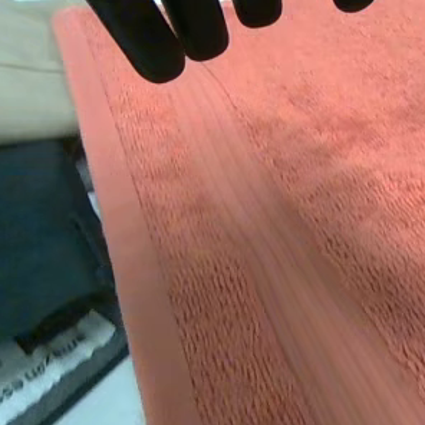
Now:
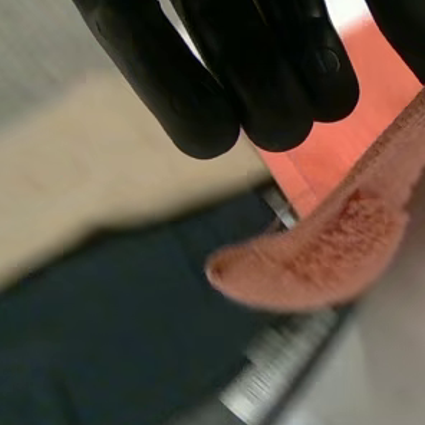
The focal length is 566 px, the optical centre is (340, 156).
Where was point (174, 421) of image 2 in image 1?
out of view
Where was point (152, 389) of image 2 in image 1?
out of view
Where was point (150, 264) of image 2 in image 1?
out of view
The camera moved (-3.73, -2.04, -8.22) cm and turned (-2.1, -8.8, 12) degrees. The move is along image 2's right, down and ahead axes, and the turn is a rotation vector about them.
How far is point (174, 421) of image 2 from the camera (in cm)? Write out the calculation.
Same point in image 1: out of view, so can't triangulate
Depth ≈ 27.6 cm
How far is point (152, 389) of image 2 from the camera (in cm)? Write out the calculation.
Same point in image 1: out of view, so can't triangulate
Depth ≈ 28.1 cm
